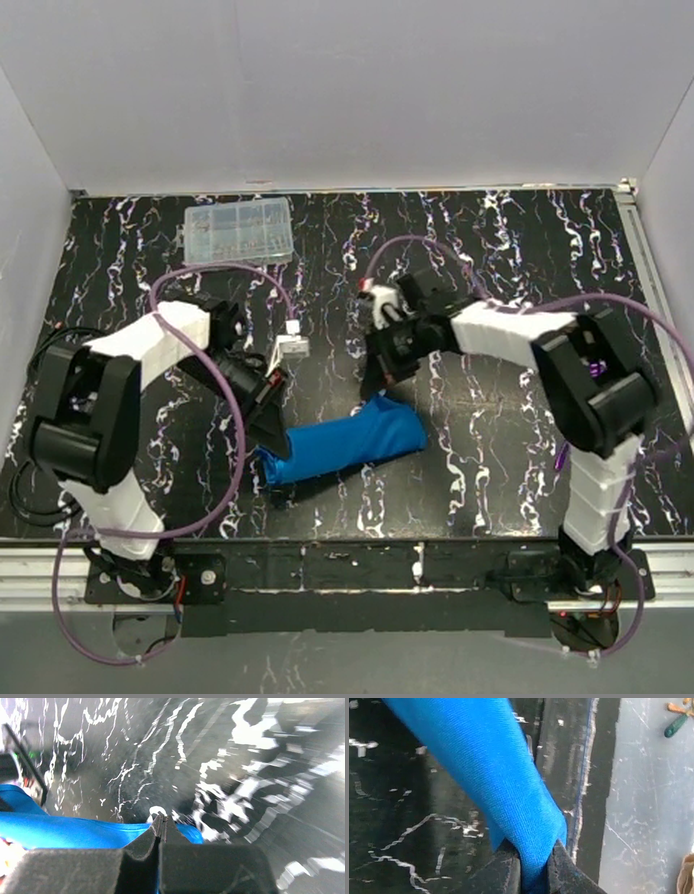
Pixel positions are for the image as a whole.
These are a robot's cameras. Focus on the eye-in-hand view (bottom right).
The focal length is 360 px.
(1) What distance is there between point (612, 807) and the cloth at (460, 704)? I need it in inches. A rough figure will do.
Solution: About 11 inches.
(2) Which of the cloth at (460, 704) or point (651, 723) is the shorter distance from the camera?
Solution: The cloth at (460, 704) is nearer the lens.
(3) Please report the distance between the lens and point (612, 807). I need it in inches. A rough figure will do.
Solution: Close to 15 inches.
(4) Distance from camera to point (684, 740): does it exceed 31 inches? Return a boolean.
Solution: False
